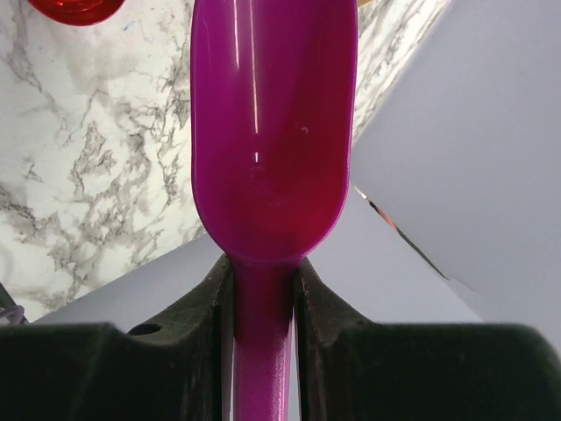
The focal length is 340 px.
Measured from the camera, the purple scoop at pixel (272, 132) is 12.8 cm away.
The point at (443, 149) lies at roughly 72.3 cm from the camera.
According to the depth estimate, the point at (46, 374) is 3.1 cm from the camera.
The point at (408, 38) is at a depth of 58.4 cm.
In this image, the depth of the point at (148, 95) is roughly 31.1 cm.
